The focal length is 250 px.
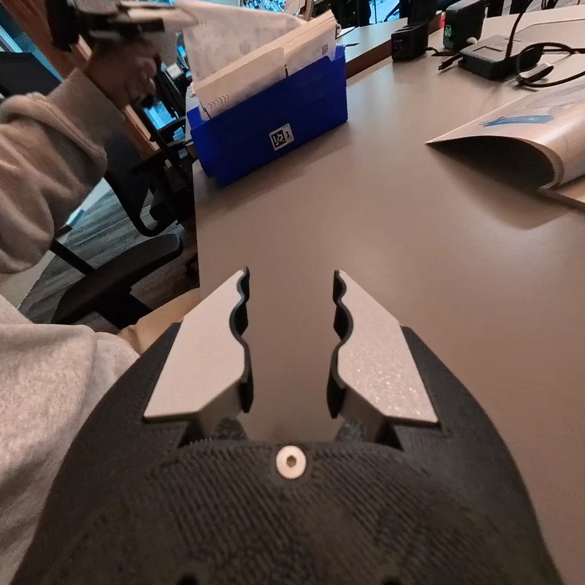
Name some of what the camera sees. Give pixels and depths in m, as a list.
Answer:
- bare grey table [380, 237]: 0.244 m
- blue bin [269, 126]: 0.421 m
- white bag [228, 34]: 0.389 m
- open instruction booklet [551, 131]: 0.199 m

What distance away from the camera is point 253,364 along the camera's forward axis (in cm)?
20.3

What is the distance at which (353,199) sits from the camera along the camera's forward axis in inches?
11.84

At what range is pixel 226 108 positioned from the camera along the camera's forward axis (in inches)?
15.14

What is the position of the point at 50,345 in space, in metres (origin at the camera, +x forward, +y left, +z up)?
(0.213, 0.209, -0.046)

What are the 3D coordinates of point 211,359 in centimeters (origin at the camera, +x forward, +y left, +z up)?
(7.7, 2.5, -2.1)

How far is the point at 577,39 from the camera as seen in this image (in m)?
0.354

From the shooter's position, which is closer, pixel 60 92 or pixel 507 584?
pixel 507 584

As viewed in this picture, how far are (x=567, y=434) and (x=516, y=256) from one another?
4.74 inches

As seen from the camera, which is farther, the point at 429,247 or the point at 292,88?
the point at 292,88

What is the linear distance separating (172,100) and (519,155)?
11.512 ft

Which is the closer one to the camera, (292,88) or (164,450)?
(164,450)

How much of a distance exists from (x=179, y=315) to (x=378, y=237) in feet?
0.911

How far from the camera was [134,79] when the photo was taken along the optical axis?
1.257 ft

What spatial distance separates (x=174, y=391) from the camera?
6.8 cm

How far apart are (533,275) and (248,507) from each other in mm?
221

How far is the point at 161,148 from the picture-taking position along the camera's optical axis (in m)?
0.754

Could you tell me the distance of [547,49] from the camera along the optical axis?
0.366 m
